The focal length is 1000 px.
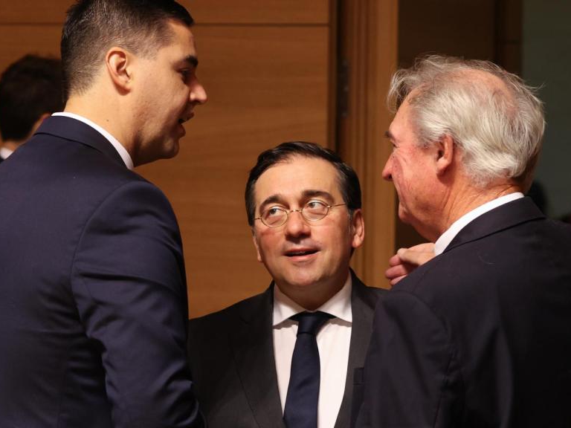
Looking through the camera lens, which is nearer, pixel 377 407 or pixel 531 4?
pixel 377 407

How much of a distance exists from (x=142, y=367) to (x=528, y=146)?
31.8 inches

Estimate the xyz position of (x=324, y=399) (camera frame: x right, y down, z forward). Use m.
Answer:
(0.09, 0.42, 2.28)

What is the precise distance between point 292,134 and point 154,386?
1.82 metres

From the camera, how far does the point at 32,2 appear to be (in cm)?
353

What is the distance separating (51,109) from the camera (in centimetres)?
335

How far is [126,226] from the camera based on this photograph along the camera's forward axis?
5.82 feet

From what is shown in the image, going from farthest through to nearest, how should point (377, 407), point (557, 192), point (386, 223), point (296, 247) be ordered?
1. point (557, 192)
2. point (386, 223)
3. point (296, 247)
4. point (377, 407)

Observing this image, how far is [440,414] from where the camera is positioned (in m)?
1.63

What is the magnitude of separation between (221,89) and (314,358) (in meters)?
1.42

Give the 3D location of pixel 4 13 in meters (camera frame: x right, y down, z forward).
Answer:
(-0.99, -0.71, 3.56)

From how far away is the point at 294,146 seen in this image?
8.30ft

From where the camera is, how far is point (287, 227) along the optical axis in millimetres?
2389

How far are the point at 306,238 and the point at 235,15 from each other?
1312 mm

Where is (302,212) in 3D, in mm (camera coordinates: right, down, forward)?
(42, -5, 2437)

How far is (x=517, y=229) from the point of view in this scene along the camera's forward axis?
1.78m

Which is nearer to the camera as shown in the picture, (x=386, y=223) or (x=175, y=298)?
(x=175, y=298)

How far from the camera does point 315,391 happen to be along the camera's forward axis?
228cm

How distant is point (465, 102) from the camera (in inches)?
72.2

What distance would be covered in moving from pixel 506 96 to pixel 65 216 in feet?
2.74

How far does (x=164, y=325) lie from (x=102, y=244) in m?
0.18

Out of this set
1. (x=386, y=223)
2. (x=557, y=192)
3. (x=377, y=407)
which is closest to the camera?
(x=377, y=407)
